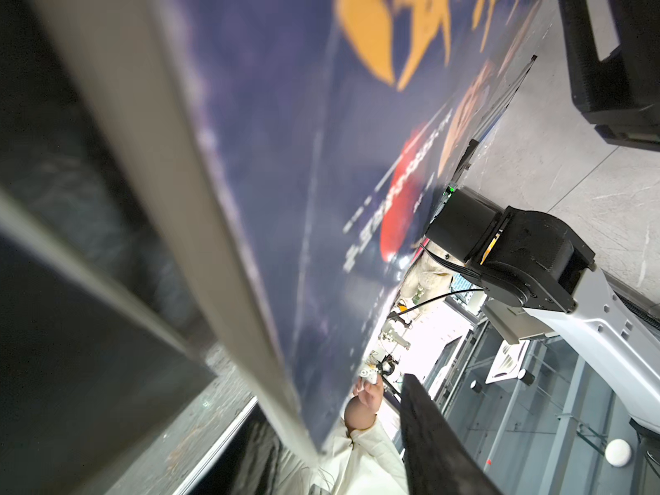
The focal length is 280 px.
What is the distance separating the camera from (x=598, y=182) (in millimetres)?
451

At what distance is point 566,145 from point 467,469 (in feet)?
1.928

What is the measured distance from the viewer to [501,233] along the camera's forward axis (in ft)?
0.867

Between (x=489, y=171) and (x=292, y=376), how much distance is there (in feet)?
2.129

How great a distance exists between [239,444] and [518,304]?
0.269 metres

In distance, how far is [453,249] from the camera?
28.7 cm

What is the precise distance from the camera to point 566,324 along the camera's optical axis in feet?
0.820

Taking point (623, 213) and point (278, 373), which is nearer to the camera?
point (278, 373)

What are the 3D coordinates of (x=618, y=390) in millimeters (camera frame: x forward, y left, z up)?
(281, -305, -141)

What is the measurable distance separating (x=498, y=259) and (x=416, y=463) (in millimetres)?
233

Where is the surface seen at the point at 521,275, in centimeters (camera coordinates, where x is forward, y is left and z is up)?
(23.7, -17.0, -2.3)

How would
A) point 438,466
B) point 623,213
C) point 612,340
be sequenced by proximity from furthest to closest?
point 623,213 > point 612,340 > point 438,466

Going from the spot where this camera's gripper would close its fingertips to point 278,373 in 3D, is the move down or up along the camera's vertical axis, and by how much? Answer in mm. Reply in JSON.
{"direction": "up", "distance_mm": 24}

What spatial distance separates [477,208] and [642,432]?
307 millimetres

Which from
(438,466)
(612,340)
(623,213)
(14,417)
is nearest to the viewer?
(14,417)

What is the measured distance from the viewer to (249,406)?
19.0 cm

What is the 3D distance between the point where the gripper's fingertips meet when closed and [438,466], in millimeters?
43

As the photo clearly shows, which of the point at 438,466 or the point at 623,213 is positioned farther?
the point at 623,213

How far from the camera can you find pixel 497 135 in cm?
51.8

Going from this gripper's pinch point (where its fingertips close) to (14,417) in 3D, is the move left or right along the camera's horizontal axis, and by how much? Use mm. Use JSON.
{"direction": "left", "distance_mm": 43}

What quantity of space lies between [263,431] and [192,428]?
0.228ft

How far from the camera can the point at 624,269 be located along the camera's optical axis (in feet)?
1.673

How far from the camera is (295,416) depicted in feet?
0.225

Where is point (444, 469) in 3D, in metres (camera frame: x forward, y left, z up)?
(0.056, -0.023, -0.041)

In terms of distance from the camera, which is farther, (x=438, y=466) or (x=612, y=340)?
(x=612, y=340)

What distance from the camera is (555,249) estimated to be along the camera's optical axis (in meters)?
0.227

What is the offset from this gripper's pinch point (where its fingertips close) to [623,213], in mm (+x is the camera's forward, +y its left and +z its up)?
(358, -507, 103)
